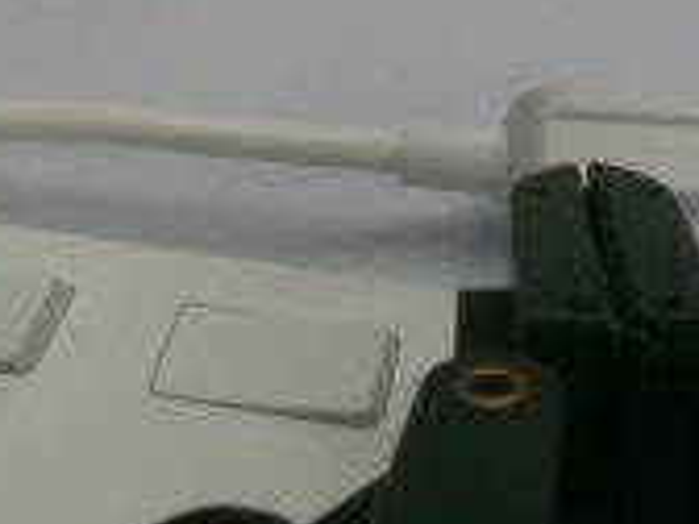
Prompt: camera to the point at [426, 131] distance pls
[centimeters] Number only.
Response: 14.4

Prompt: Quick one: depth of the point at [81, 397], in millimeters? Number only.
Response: 119

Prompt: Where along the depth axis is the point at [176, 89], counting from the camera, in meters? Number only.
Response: 0.189

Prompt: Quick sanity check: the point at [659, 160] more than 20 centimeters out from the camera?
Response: No.

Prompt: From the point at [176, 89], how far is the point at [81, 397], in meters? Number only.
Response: 0.087

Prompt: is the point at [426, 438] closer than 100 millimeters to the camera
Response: Yes.

